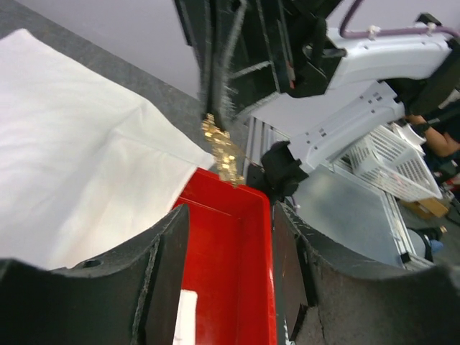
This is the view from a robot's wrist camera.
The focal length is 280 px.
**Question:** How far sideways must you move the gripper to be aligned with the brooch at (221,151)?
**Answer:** Left: 0.004 metres.

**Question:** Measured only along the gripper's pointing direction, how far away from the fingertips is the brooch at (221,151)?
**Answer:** 0.018 metres.

